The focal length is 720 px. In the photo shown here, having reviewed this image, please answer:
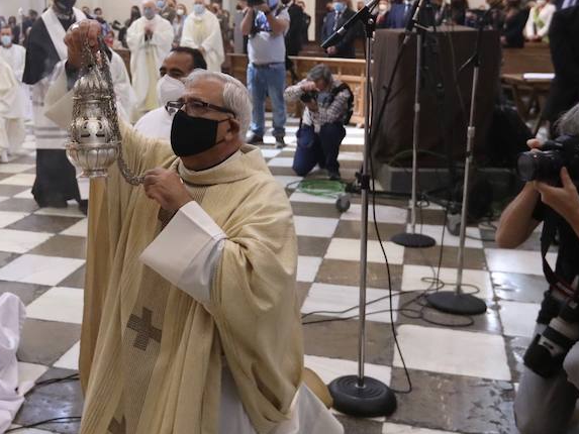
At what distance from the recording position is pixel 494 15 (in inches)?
357

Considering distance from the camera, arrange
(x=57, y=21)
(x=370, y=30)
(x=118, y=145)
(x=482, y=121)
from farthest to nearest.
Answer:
(x=482, y=121) → (x=57, y=21) → (x=370, y=30) → (x=118, y=145)

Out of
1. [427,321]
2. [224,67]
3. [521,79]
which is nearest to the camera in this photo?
[427,321]

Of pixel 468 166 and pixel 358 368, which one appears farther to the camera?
pixel 468 166

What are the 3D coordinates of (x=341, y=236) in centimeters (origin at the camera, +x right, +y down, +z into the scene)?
(34, 13, 545)

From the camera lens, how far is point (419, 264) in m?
4.93

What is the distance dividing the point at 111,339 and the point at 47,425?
806 millimetres

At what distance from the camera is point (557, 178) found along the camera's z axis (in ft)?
7.99

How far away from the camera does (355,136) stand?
9.28 meters

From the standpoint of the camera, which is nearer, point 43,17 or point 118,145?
point 118,145

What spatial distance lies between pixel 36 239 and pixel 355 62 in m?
5.39

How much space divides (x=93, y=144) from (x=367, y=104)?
4.44ft

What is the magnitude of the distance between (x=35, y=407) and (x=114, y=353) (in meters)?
0.91

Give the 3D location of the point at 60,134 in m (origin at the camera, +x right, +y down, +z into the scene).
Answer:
(-1.92, -0.68, 5.79)

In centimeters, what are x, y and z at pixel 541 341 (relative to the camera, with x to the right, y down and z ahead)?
(89, 44, 299)

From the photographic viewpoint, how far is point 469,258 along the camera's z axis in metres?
5.11

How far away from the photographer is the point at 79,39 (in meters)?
2.06

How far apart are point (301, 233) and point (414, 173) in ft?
3.11

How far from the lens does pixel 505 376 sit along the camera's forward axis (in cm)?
353

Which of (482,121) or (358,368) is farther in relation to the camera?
(482,121)

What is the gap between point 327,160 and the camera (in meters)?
7.03

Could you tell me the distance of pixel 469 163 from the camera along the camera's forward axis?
4254 millimetres

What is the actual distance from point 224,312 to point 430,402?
62.9 inches
